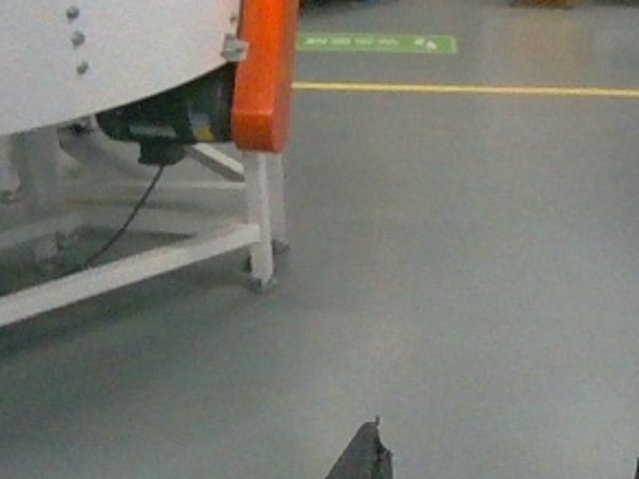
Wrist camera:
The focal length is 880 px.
Q: I'm wondering how far point 45,14 is from point 49,181. (Unit: meters)
A: 0.87
Q: What's the depth to point 251,150 in meters?
A: 1.84
Q: From this vantage point, how far off is point 178,135 in meters?
A: 1.85
Q: Estimate the camera's range to point 45,14. (Unit: meters)
A: 1.43
Q: What's the distance from my viewpoint to point 49,181 in meters?
A: 2.25
Q: How much distance lies between point 178,135 and point 53,223, point to point in meters?
A: 0.51
